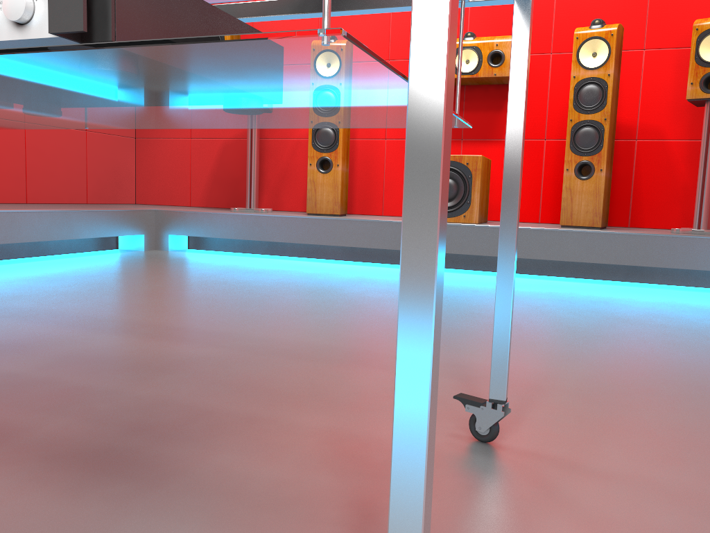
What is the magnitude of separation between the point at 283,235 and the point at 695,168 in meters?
2.32

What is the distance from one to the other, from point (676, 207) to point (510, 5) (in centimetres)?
153

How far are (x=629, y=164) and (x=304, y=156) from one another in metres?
2.05

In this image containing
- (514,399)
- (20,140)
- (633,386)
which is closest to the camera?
(514,399)

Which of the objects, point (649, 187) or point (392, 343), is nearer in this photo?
point (392, 343)

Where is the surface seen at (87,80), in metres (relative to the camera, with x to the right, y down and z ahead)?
(-0.27, -0.19, 0.62)

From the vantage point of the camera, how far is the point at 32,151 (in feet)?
12.6

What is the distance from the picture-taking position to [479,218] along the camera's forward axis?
3.28 m

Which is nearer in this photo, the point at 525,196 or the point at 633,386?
the point at 633,386

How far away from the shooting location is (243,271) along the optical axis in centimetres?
289

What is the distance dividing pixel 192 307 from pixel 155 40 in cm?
158

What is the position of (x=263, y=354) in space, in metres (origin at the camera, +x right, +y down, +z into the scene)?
(-0.21, 0.20, 1.41)

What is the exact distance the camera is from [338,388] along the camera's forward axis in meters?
1.19

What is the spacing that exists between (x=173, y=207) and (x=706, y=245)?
316cm

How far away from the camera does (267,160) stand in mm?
4327

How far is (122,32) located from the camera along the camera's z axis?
55 cm

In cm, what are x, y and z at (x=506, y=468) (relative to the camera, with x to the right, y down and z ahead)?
(21, 28, 86)

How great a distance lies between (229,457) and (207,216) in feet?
9.51

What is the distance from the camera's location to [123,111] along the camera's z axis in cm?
86

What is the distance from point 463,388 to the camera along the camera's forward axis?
1214mm

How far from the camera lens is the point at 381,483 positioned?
0.80 meters

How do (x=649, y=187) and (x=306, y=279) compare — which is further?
(x=649, y=187)

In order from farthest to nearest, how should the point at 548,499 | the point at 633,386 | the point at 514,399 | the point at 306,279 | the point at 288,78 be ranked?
the point at 306,279, the point at 633,386, the point at 514,399, the point at 548,499, the point at 288,78
